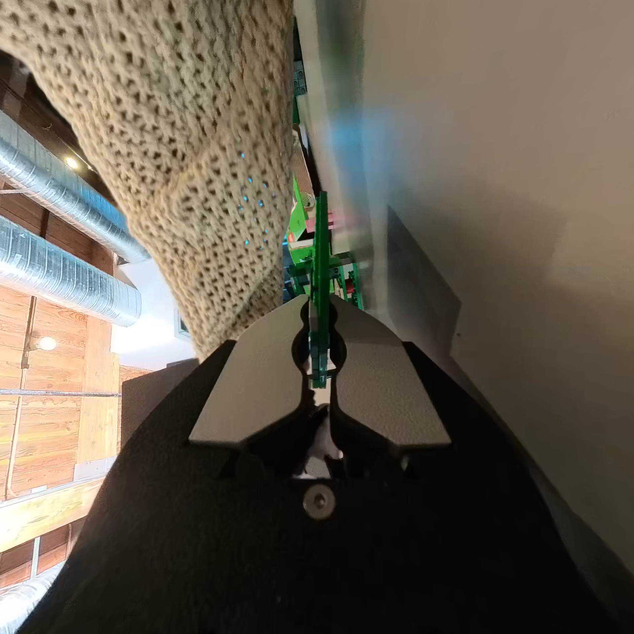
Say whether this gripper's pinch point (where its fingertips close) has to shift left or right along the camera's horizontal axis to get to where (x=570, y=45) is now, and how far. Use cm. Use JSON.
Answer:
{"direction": "right", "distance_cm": 3.4}

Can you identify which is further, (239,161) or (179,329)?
(179,329)

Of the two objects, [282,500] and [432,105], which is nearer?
[282,500]

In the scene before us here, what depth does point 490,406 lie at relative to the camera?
75mm

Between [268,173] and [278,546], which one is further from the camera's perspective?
[268,173]

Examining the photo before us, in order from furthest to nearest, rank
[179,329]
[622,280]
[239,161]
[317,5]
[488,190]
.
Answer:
1. [179,329]
2. [317,5]
3. [239,161]
4. [488,190]
5. [622,280]

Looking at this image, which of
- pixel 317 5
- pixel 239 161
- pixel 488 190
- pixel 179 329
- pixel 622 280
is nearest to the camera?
pixel 622 280

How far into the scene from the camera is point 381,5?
0.086 m

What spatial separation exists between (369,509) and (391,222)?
11.4cm

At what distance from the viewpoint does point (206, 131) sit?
0.344ft

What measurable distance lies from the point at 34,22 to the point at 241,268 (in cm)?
10.2

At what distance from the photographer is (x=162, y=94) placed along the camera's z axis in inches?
3.85

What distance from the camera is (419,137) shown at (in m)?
0.081

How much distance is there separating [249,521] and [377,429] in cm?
3.4

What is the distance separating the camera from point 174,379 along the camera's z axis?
625 millimetres

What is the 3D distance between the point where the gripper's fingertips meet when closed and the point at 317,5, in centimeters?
20.2

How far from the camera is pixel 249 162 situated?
0.361 ft

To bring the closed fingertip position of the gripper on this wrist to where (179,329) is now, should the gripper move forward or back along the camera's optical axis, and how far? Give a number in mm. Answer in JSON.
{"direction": "forward", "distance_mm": 2841}

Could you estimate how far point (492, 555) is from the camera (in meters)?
0.043

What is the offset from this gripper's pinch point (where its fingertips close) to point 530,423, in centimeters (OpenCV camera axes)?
(4.8, 3.3, -8.4)

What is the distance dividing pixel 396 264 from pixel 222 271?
0.087 m

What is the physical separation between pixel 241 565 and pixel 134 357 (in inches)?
152.48

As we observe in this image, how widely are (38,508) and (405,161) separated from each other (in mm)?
2811

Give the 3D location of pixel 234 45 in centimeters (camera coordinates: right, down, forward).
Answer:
(-2.9, -9.7, 9.5)

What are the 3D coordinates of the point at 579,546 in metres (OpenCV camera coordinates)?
(0.053, 0.046, 0.053)

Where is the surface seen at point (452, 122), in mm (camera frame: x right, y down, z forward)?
(32, -47, 64)

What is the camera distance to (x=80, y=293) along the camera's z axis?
2339 millimetres
